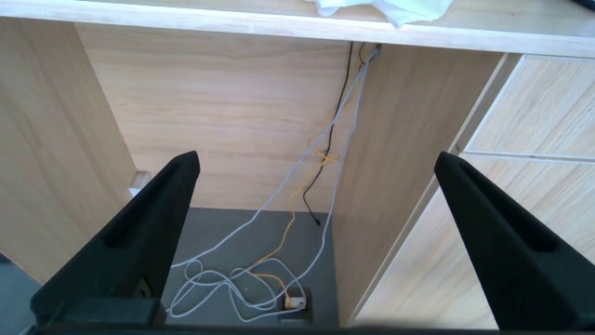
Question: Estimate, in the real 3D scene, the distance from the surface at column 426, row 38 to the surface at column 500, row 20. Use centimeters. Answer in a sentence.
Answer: In the real scene, the surface at column 426, row 38 and the surface at column 500, row 20 are separated by 8.2 centimeters, point to point.

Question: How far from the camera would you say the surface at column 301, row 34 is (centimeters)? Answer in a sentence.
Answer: Relative to the camera, the surface at column 301, row 34 sits at a depth of 26.6 centimeters.

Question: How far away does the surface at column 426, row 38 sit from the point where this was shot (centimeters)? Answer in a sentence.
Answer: The range from the camera to the surface at column 426, row 38 is 27.0 centimeters.

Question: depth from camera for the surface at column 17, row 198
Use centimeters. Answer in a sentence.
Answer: Seen from the camera, the surface at column 17, row 198 lies at a depth of 64.8 centimeters.

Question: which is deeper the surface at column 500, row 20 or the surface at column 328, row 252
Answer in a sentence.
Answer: From the camera's viewpoint, the farther of the surface at column 500, row 20 and the surface at column 328, row 252 is the surface at column 328, row 252.

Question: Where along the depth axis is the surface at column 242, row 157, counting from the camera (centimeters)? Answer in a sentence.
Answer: The distance between the lens and the surface at column 242, row 157 is 108.9 centimeters.

